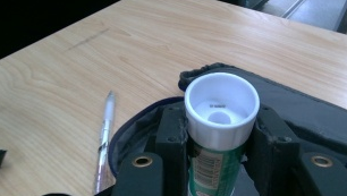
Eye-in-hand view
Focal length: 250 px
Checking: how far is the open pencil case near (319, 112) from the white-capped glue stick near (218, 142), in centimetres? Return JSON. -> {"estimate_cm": 19.2}
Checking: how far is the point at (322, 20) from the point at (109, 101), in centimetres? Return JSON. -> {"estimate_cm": 178.2}
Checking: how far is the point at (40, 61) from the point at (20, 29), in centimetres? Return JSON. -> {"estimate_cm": 44.3}
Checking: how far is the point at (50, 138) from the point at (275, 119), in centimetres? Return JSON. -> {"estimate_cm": 27.0}
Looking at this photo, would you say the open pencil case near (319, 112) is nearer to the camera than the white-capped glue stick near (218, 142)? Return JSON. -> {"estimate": false}
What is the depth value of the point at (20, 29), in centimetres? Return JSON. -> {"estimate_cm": 75.7}
